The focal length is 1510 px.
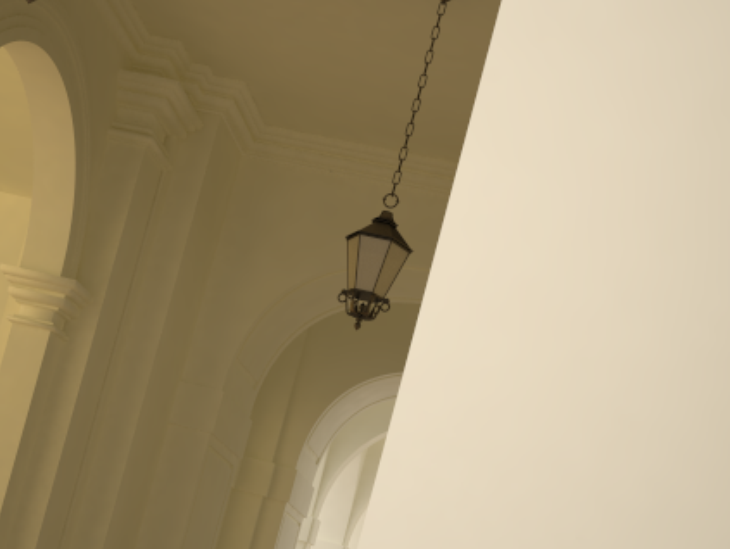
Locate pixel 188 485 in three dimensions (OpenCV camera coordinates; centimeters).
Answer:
(-170, 201, 1449)

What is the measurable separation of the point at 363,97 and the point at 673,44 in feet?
42.0

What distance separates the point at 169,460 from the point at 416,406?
1366 cm

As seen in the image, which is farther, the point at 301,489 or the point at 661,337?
the point at 301,489

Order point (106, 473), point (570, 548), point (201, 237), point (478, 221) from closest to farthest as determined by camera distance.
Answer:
1. point (570, 548)
2. point (478, 221)
3. point (106, 473)
4. point (201, 237)

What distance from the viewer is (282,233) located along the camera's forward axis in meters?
15.1

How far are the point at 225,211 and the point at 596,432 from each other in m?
14.2

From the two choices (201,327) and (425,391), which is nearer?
(425,391)

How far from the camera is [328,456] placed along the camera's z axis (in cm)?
2434

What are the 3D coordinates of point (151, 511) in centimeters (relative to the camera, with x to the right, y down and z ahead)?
(-207, 226, 1446)

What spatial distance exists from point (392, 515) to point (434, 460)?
0.17 feet

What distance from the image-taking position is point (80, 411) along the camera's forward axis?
13.2 metres

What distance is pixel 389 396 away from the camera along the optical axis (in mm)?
20340

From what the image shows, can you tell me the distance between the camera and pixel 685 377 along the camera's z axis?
1.16 metres

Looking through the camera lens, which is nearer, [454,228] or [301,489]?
[454,228]

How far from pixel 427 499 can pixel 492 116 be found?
1.00 ft

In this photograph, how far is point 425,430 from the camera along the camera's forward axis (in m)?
1.17

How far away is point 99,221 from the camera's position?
530 inches

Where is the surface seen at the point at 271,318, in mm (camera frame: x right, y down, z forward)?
(-927, 435, 15271)

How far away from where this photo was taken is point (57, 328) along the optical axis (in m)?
12.9

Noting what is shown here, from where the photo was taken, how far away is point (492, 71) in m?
1.25

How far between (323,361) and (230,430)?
424 centimetres

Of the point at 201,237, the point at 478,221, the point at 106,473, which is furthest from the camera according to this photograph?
the point at 201,237
